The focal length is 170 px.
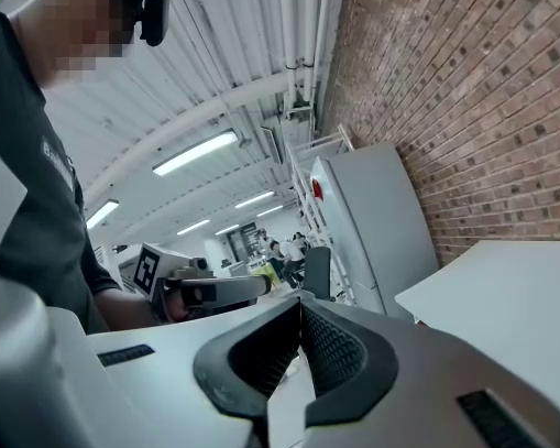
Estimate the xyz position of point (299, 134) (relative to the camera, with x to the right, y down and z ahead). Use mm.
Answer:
(286, -1393, 2383)

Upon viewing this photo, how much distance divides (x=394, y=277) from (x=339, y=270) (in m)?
0.595

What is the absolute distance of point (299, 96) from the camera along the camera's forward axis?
1.706 m

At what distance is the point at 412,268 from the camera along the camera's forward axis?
2.751 feet

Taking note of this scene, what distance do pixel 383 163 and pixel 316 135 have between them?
1931mm

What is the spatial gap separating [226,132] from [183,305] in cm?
206.6

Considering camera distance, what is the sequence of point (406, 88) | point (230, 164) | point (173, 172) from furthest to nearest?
point (230, 164), point (173, 172), point (406, 88)

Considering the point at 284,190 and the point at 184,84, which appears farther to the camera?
the point at 284,190

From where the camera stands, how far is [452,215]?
655mm

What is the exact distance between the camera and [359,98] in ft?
3.515

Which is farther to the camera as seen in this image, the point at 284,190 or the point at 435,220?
the point at 284,190

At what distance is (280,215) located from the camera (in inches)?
166.24

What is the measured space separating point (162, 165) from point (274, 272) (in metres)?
2.959

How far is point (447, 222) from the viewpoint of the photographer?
0.715 m

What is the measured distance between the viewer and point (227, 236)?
4384 millimetres

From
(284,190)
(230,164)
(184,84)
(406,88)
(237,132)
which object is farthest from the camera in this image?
(284,190)

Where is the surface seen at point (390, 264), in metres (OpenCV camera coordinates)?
(0.646, 0.252, 0.853)

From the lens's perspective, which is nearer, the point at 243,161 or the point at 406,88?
the point at 406,88

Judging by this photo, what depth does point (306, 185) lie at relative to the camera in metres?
1.465

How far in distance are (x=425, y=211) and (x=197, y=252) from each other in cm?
486.5

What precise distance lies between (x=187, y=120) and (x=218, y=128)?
572mm

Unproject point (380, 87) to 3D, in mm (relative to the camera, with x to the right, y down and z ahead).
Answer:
(651, -924, 794)

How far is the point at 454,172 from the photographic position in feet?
1.815
